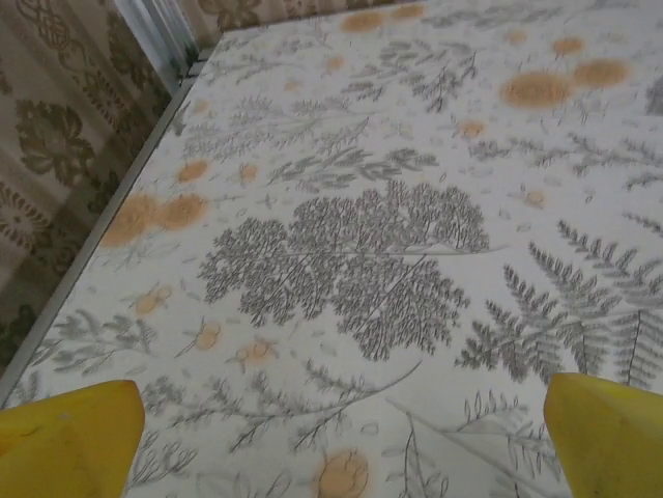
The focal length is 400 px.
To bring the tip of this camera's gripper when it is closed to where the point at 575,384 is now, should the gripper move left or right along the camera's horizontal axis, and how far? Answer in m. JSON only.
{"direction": "right", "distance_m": 0.048}

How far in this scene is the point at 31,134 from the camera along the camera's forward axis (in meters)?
0.301

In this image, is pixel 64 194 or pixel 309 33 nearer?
pixel 64 194

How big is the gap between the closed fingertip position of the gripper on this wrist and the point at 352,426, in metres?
0.078

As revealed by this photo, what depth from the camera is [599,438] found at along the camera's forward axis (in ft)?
0.247

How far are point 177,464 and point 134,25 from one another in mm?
408

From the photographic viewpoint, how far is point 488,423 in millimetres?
152

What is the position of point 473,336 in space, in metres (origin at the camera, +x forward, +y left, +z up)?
(0.173, -0.060, -0.037)

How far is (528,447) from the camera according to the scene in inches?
5.68

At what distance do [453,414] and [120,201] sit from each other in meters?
0.280

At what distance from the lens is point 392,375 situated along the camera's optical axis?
0.560 feet

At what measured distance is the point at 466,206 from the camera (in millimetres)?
215

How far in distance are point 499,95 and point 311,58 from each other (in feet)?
0.543

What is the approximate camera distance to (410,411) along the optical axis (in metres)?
0.160

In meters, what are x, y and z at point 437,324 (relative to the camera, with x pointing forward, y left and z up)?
(0.180, -0.046, -0.033)

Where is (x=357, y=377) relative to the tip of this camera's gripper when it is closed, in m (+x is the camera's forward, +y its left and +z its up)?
(0.080, -0.008, -0.020)

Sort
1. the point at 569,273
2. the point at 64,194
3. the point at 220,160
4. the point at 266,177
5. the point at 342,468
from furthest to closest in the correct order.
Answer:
the point at 64,194 → the point at 220,160 → the point at 266,177 → the point at 569,273 → the point at 342,468

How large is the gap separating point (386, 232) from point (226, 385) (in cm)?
11.0

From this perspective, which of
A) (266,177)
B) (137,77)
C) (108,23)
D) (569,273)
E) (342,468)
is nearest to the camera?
(342,468)

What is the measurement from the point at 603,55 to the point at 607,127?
74mm

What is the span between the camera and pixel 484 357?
16.7 centimetres

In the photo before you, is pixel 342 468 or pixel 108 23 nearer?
pixel 342 468

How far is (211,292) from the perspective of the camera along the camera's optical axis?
8.59 inches

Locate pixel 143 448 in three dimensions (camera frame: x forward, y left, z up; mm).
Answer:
(175, 84, -87)

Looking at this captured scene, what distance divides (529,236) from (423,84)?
148mm

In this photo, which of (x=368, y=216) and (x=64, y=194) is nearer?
(x=368, y=216)

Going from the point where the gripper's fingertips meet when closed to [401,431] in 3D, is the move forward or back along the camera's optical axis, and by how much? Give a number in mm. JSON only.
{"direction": "forward", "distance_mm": 63}
